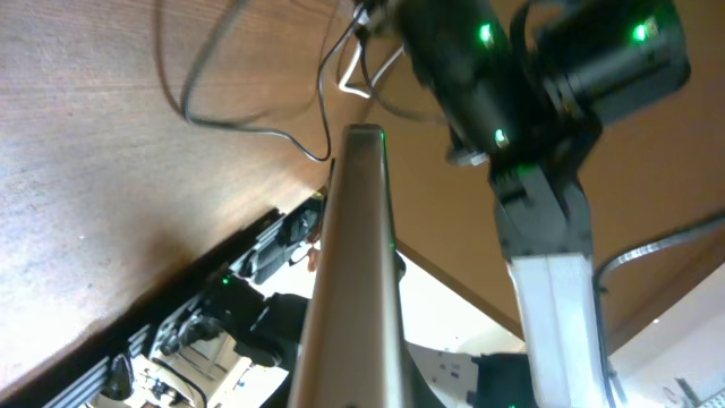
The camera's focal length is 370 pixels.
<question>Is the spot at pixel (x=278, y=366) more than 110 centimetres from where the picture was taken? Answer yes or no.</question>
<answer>No.</answer>
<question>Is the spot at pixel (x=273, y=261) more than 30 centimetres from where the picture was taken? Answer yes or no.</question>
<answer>Yes.</answer>
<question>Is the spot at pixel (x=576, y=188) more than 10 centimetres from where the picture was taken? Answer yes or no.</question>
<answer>Yes.</answer>
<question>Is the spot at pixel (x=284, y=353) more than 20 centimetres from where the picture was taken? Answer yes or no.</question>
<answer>Yes.</answer>
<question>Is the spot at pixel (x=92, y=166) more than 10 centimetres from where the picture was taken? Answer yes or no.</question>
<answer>Yes.</answer>
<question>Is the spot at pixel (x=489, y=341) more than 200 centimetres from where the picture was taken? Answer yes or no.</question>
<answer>Yes.</answer>
